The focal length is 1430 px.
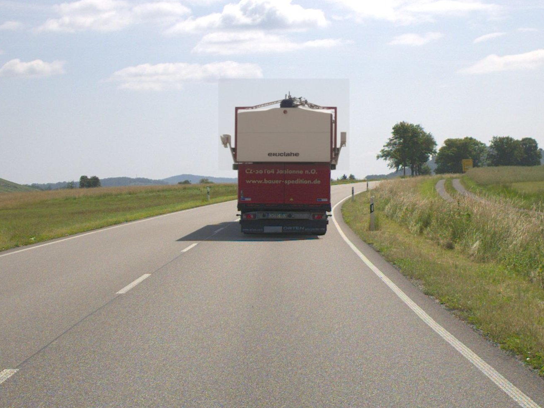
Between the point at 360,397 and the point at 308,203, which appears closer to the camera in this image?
the point at 360,397

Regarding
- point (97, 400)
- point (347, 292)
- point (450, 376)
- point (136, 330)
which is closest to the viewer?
point (97, 400)

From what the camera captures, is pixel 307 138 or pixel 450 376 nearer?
pixel 450 376

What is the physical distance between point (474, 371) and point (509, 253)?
51.8ft

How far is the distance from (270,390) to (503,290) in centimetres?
977

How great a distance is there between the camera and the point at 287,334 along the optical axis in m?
14.3

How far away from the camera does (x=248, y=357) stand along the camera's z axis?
1232 centimetres

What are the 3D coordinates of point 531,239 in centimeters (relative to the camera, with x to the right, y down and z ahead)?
(485, 66, 2676)

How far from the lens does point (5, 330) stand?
14621 millimetres

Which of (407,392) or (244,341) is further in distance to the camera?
(244,341)

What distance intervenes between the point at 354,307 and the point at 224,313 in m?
1.92

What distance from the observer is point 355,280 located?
2215 centimetres

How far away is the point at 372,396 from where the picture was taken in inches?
399

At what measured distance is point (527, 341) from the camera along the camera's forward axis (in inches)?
536

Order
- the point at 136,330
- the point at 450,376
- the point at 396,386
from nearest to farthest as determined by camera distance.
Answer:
1. the point at 396,386
2. the point at 450,376
3. the point at 136,330

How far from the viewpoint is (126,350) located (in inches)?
503

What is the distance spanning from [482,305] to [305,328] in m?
3.27

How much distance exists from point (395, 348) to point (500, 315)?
3.24 metres

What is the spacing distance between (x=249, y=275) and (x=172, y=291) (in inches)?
134

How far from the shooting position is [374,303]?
18040mm

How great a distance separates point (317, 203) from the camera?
38.1m

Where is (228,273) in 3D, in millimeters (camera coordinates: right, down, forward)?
(-724, 1141, 23686)

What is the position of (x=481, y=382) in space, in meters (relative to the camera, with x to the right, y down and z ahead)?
(1.59, 1.35, 10.91)
